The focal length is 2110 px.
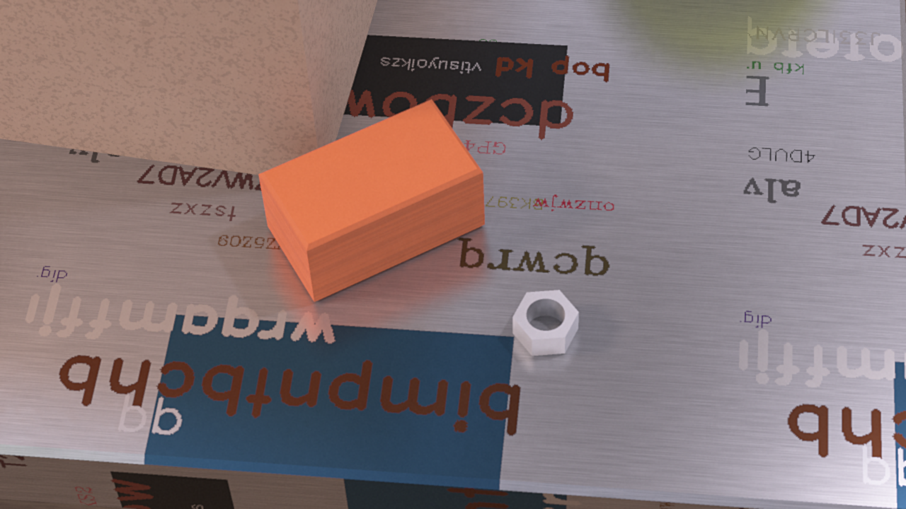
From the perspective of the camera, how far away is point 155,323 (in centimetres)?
60.1

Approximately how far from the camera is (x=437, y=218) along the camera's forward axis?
0.601 m

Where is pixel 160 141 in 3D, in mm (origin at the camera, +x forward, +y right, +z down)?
(627, -87, -34)

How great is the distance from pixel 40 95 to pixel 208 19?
72mm

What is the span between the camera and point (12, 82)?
2.028 ft

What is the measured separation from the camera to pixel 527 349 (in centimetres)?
59.0

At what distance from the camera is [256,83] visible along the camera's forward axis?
59.6 cm

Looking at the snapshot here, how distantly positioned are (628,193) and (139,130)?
0.146 meters

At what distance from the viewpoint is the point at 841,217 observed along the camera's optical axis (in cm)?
61.5

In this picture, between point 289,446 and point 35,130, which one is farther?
point 35,130

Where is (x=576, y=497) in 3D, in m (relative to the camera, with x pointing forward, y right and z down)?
(0.567, 0.033, 0.065)

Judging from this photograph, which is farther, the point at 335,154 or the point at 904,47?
the point at 904,47

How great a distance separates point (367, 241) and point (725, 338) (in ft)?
0.343

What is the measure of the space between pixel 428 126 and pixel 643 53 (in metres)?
0.086

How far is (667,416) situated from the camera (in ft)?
1.893

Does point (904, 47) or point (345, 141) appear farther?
point (904, 47)

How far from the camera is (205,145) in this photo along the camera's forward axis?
62.4 centimetres

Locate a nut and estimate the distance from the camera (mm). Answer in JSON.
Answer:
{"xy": [543, 307], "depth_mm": 595}
